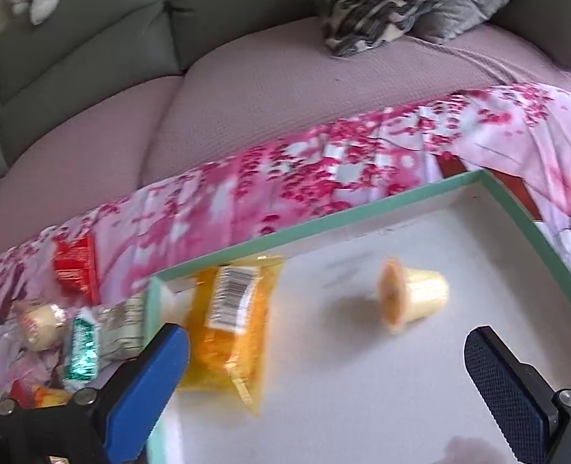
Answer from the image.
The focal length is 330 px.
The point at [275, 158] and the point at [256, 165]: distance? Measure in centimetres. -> 2.3cm.
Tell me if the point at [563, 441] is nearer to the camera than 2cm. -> No.
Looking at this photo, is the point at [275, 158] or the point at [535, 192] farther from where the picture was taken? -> The point at [275, 158].
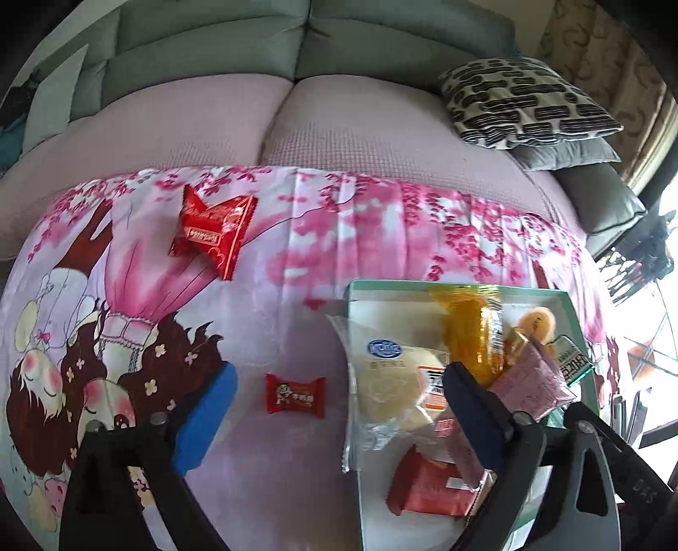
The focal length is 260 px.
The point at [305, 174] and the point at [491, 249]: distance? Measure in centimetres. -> 24.6cm.
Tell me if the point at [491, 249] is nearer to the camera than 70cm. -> Yes.
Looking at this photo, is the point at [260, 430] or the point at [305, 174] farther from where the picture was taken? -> The point at [305, 174].
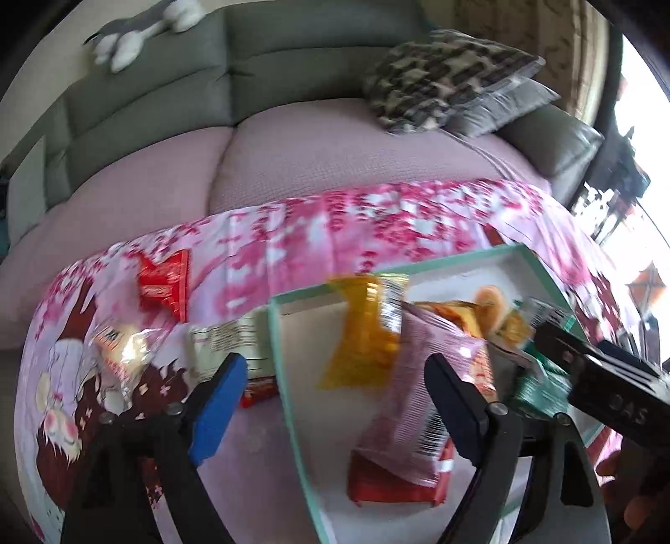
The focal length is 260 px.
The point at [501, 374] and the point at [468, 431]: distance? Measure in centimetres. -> 16.4cm.
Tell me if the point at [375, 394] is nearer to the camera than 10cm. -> No.
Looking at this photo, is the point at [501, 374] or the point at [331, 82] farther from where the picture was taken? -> The point at [331, 82].
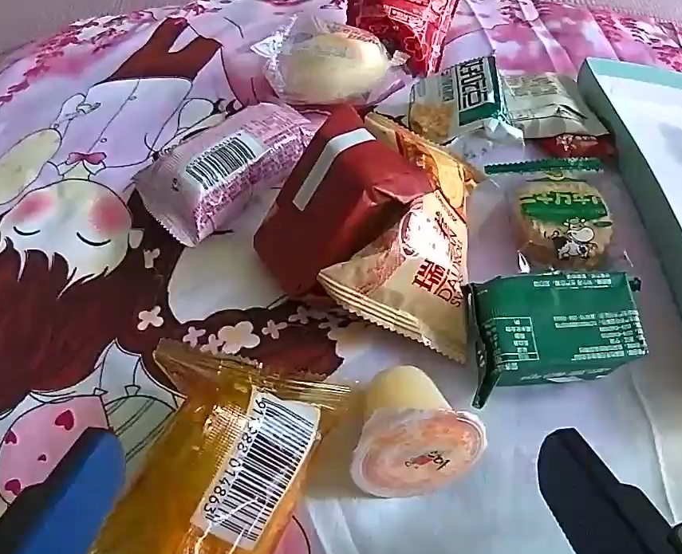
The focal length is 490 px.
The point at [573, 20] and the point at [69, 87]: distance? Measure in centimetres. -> 42.8cm.
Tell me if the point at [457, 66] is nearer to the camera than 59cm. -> Yes.
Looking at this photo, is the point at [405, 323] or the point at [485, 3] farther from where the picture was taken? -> The point at [485, 3].
